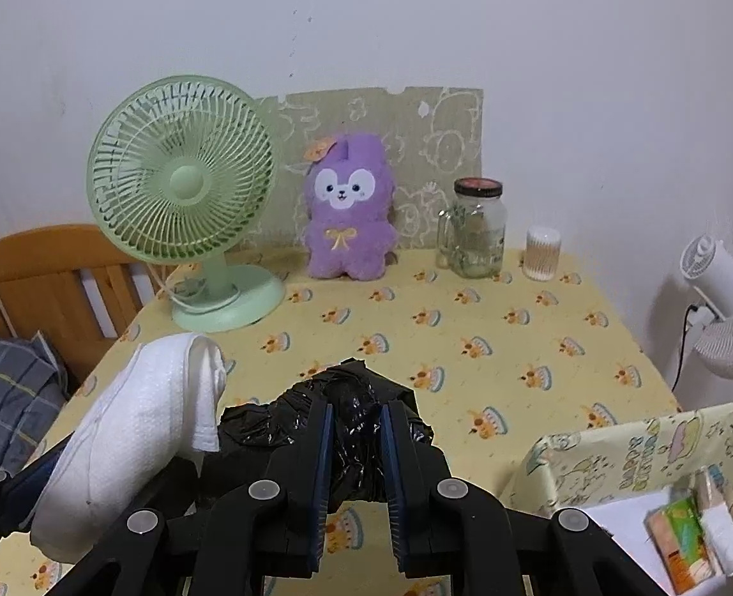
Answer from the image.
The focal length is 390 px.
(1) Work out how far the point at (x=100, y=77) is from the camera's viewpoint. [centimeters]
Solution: ~53.0 cm
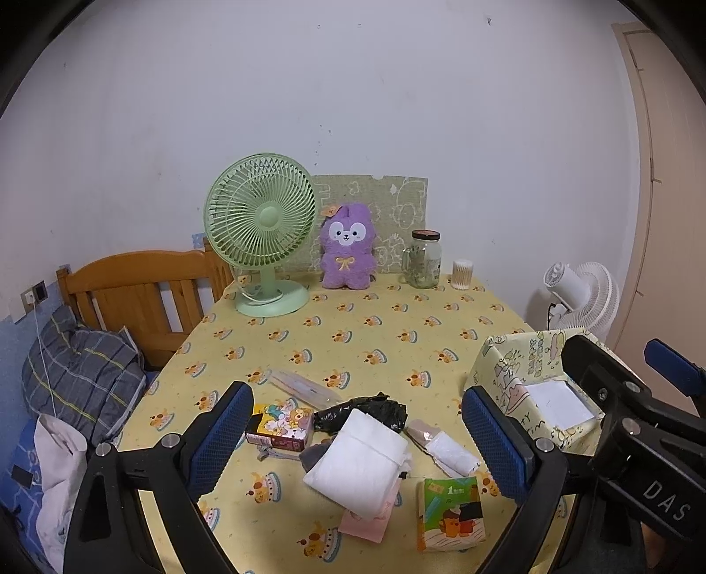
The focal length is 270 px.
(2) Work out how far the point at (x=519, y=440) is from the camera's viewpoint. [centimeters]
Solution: ~6.8 cm
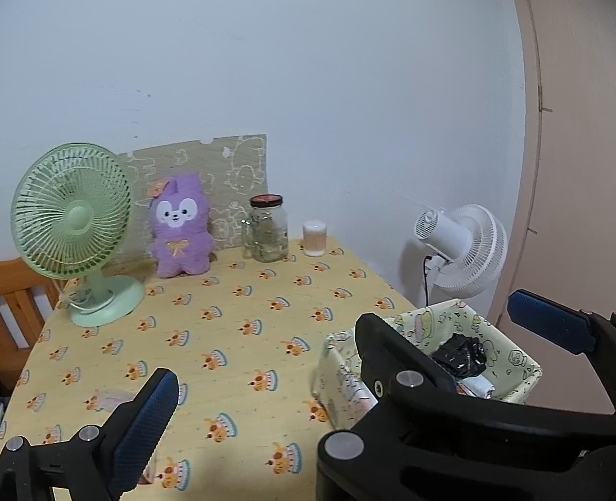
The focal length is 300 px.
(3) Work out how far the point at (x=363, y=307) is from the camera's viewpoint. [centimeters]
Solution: ~50.2 cm
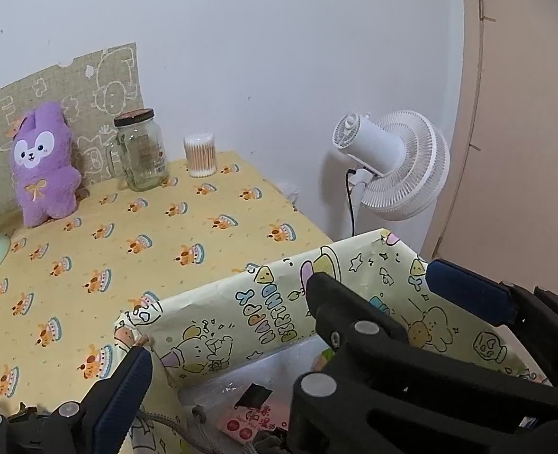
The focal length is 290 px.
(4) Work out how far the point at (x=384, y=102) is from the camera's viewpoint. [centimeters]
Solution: ~78.9 cm
